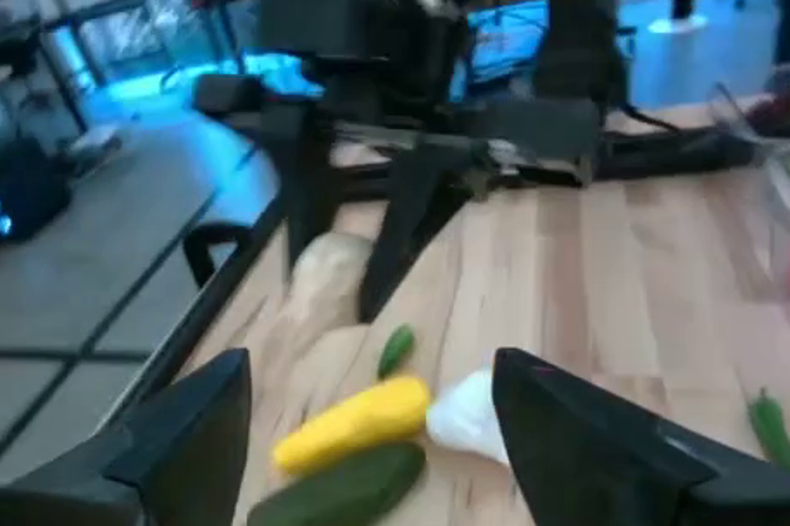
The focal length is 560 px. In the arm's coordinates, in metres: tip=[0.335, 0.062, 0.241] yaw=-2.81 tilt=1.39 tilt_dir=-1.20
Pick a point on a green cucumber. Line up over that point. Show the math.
Green cucumber: pixel (330, 499)
Where the gripper would land: below the picture
Error right in the picture ≈ -0.055 m
Error up in the picture ≈ 0.145 m
Picture right, in the arm's axes = (cos(yaw), sin(yaw)) = (cos(-2.81), sin(-2.81)) = (-0.946, -0.326)
Picture up, in the arm's axes = (-sin(yaw), cos(yaw)) = (0.326, -0.946)
Move = error right × picture right + error up × picture up = -0.055 × (-0.946, -0.326) + 0.145 × (0.326, -0.946) = (0.099, -0.119) m
New position = tip + move = (0.335, 0.062) + (0.099, -0.119) = (0.434, -0.057) m
Length of the move = √(0.099² + (-0.119)²) = 0.155 m
Lined up already (within 0.02 m)? 0.155 ≥ 0.02, so no
